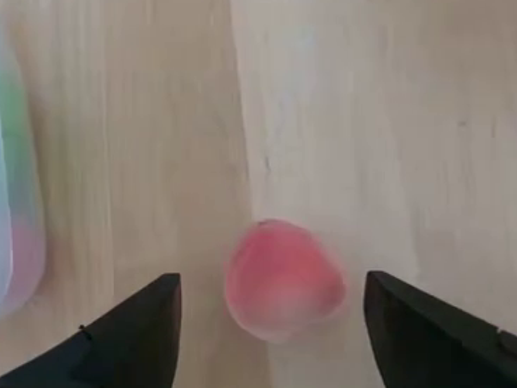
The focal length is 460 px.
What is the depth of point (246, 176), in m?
0.147
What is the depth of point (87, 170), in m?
0.157
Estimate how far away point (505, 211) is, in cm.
13.3
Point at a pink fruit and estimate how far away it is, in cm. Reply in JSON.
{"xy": [284, 280], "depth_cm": 12.2}
